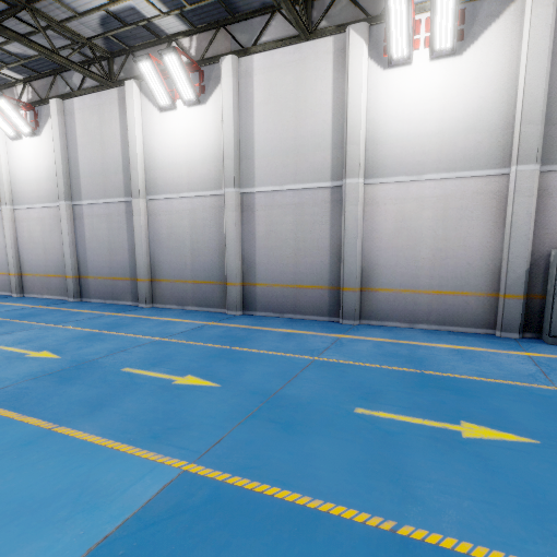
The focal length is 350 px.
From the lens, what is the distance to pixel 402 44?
29.5 ft

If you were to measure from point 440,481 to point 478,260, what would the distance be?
23.7ft

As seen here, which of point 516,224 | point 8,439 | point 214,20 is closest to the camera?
point 8,439

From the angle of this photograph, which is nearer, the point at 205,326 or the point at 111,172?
the point at 205,326

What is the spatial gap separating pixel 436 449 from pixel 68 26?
15.4m

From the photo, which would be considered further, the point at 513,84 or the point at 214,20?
the point at 214,20

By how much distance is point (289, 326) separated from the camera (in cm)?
999

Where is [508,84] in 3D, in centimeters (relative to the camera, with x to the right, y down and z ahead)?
(545, -454, 841)

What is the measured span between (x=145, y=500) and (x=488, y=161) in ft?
32.1

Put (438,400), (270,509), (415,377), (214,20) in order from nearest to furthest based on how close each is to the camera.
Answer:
(270,509), (438,400), (415,377), (214,20)

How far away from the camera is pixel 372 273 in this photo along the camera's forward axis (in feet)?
32.8

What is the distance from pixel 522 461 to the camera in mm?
3342

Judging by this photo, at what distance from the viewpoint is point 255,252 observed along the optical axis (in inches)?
456

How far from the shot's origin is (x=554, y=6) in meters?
7.82

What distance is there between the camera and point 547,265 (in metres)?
8.21

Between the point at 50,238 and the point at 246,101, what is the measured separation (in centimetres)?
1064

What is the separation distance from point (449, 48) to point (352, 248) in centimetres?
528

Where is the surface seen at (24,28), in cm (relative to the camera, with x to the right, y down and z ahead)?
(-813, -795, 1227)

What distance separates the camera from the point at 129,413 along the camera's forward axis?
458 centimetres

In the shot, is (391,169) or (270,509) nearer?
(270,509)

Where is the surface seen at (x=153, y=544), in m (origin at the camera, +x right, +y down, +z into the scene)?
(-0.91, 1.95, 2.45)

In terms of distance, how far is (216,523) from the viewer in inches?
104

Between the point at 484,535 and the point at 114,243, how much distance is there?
14625 millimetres
